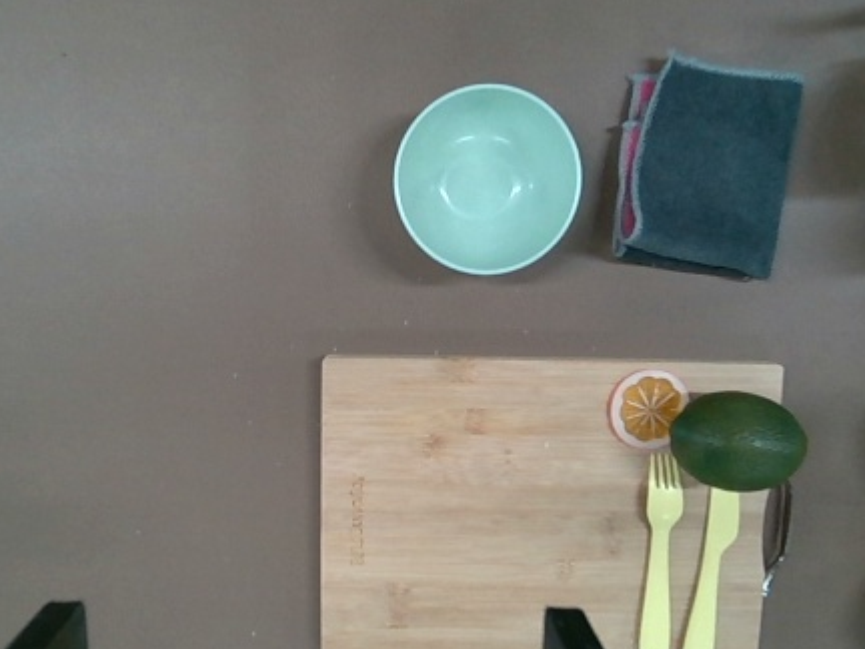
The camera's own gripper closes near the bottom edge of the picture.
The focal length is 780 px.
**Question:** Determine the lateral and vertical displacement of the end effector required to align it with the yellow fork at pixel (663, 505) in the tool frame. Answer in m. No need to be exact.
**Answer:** right by 0.22, then down by 0.10

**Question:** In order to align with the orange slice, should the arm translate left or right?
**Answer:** right

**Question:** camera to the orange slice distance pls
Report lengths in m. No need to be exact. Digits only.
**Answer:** 0.55

